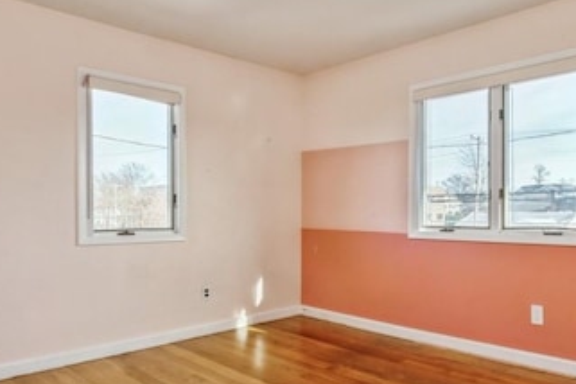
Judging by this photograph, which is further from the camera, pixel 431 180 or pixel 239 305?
pixel 239 305

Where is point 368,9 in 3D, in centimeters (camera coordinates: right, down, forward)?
(61, -131, 352)

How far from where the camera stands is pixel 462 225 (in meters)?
3.74

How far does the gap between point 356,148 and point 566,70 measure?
6.75ft

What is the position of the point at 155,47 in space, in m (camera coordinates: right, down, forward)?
(-1.05, -1.19, 4.36)

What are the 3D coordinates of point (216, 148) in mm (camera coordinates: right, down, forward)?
(-610, -391, 4660)

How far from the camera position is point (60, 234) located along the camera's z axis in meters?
3.83

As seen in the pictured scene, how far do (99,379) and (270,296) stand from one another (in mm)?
1854

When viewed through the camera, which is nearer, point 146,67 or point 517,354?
point 517,354

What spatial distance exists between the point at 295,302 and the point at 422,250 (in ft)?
5.61

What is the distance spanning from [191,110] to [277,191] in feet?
3.79

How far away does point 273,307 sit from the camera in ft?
16.3

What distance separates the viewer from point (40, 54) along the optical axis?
3813 mm

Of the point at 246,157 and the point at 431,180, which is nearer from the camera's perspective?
the point at 431,180

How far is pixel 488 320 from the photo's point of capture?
3.44 m

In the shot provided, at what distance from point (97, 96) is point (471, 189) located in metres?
2.99

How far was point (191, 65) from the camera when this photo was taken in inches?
179

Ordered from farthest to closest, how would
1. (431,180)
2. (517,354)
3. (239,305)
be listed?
(239,305)
(431,180)
(517,354)

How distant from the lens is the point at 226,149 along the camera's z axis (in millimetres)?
4730

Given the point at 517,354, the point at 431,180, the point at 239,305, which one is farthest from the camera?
the point at 239,305

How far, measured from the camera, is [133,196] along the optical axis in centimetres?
423

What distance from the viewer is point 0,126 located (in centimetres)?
364

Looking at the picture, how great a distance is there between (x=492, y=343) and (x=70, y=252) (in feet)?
10.5
